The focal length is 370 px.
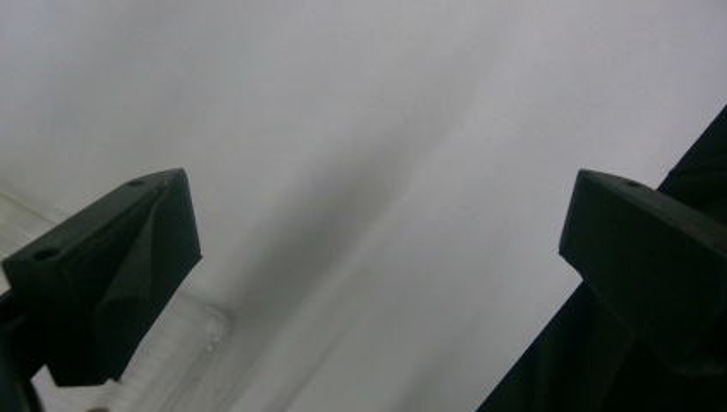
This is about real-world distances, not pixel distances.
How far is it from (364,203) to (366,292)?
39 mm

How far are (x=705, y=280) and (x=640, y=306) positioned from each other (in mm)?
15

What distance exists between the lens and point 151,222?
0.230ft

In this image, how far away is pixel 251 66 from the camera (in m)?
0.13

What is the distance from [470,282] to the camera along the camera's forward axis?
170 mm

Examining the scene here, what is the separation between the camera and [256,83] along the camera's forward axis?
133mm

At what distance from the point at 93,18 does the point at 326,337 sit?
0.14 meters

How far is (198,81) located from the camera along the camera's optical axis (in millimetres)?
129

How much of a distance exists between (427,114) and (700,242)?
0.335 ft

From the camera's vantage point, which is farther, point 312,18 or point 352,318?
point 352,318

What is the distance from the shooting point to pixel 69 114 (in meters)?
0.12

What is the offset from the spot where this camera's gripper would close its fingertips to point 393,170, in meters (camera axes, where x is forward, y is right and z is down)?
(0.043, 0.007, -0.010)

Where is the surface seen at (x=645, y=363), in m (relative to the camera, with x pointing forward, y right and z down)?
(0.236, 0.180, 0.100)

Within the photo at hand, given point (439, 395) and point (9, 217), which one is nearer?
point (9, 217)

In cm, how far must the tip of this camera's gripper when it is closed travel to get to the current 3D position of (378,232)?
5.0

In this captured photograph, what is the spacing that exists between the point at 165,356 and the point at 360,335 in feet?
0.26

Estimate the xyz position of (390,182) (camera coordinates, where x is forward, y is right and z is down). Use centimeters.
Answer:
(15.2, 1.1, -1.0)

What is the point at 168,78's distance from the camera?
5.02 inches

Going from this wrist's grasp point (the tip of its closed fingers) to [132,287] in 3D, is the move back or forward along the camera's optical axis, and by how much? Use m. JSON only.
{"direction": "back", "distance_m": 0.043}

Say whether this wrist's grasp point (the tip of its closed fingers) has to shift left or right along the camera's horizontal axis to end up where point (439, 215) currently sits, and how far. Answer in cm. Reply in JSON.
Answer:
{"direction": "right", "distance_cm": 2.8}

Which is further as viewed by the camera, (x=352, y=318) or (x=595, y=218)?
(x=352, y=318)

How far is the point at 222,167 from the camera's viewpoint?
0.451ft

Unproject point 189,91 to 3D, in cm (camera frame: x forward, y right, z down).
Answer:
(13.0, -6.1, -4.0)

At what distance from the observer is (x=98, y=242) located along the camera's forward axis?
0.06 m

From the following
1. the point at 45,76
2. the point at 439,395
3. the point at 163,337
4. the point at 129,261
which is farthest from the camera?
the point at 439,395

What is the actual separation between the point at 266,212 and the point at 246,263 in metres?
0.02

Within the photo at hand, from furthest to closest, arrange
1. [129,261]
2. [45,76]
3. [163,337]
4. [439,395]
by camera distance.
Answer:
[439,395]
[163,337]
[45,76]
[129,261]
